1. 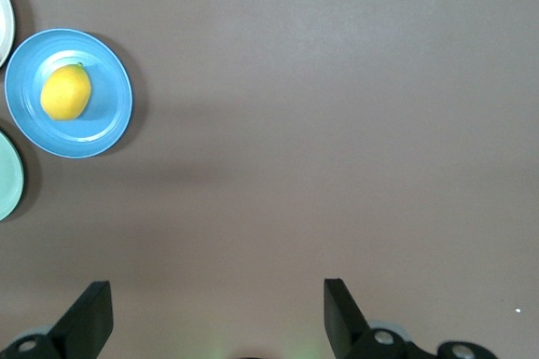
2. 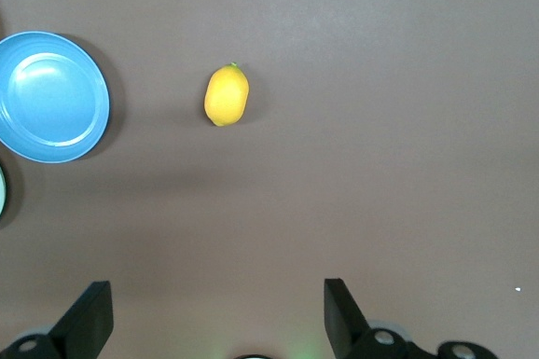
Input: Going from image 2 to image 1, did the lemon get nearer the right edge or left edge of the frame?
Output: left edge
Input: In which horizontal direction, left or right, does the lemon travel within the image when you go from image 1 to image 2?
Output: right
